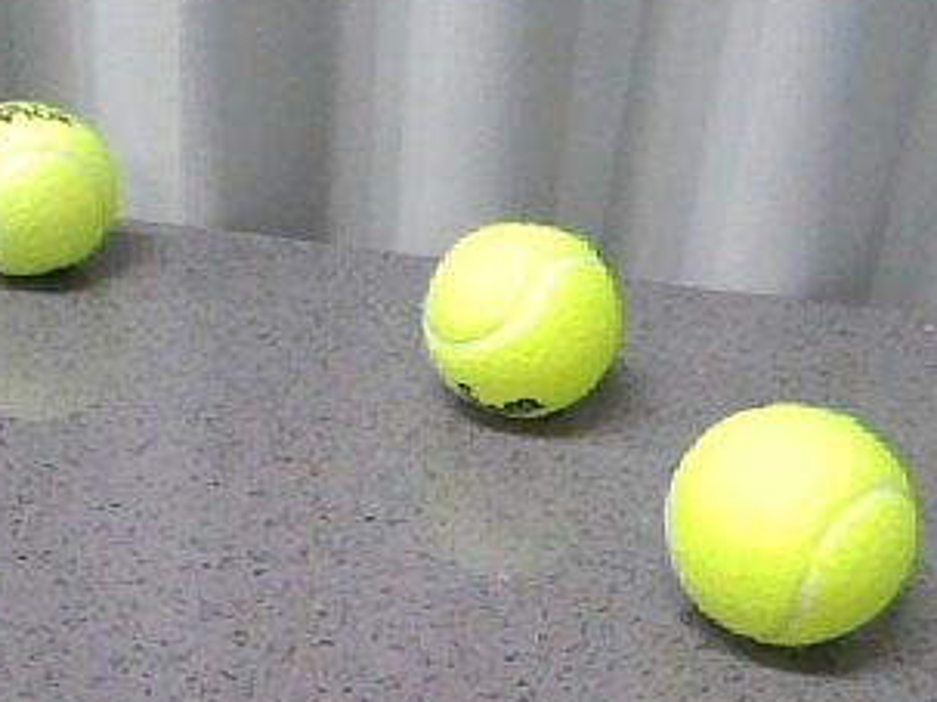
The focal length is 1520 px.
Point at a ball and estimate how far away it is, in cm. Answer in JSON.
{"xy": [793, 527], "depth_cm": 39.4}
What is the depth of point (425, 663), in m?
0.410
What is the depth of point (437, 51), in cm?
61.6
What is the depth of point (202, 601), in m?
0.429
